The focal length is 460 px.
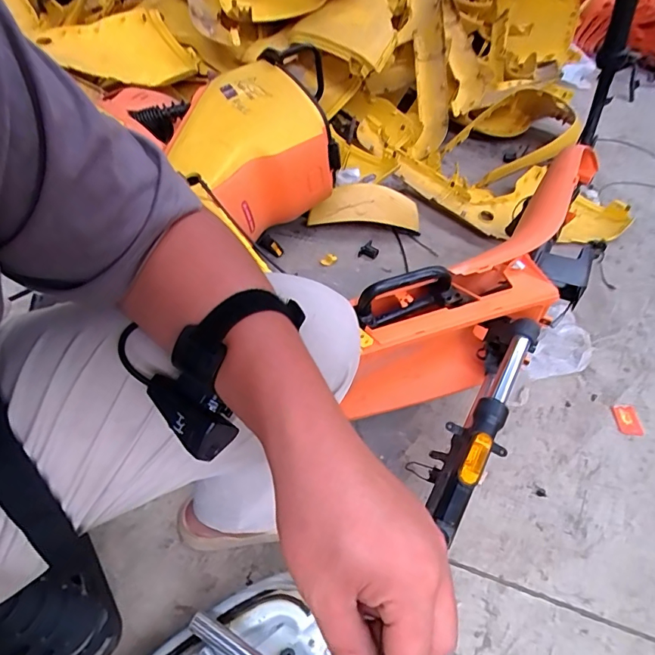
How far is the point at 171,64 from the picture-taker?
1.253 meters

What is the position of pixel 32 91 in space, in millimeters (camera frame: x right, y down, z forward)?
(-151, -121, 234)

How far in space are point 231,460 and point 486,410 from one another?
0.359 m

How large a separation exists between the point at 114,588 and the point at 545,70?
2.803 m

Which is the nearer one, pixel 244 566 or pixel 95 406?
pixel 95 406

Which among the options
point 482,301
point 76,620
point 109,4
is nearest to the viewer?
point 76,620

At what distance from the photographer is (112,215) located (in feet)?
0.934

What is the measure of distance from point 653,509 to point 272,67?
3.883ft

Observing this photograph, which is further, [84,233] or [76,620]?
[76,620]

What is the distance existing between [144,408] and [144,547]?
18.20 inches

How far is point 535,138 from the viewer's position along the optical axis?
6.819ft

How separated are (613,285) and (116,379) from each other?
130.0 cm

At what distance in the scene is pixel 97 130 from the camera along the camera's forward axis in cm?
26.9

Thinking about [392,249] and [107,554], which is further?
[392,249]

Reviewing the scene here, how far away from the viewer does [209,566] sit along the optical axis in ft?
2.281

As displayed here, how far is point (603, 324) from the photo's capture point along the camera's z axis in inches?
44.87

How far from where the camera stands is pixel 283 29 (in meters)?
1.330

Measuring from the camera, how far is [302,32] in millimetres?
1261

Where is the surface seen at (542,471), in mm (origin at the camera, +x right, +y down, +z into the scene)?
(394, 264, 839)

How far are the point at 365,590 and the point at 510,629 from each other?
61.6cm

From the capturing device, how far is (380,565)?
0.687ft

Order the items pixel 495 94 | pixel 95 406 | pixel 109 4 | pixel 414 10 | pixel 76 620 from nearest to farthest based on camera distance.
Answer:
1. pixel 95 406
2. pixel 76 620
3. pixel 414 10
4. pixel 109 4
5. pixel 495 94

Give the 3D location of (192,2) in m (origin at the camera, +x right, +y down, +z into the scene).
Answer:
(-0.371, -0.893, 1.259)
